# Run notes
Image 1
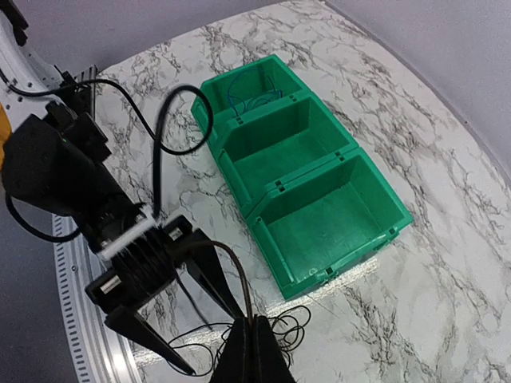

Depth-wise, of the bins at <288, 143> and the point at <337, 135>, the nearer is the point at <337, 135>.
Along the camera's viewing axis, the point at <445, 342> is 28 cm out.
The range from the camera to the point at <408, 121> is 45 cm.
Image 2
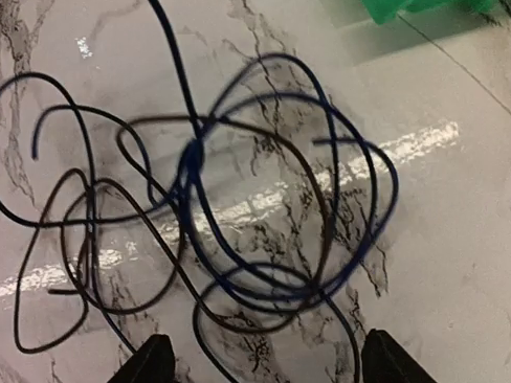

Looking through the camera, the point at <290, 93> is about 13 cm away.
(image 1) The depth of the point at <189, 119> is 52 cm.
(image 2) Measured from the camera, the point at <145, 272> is 13 cm away.
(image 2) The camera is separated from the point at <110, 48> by 14 cm.
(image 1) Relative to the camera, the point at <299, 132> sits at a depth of 46 cm.
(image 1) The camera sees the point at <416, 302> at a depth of 31 cm.
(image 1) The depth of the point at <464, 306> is 29 cm.
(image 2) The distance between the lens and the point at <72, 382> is 13 cm.
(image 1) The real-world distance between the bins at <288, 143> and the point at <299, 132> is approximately 3 cm.
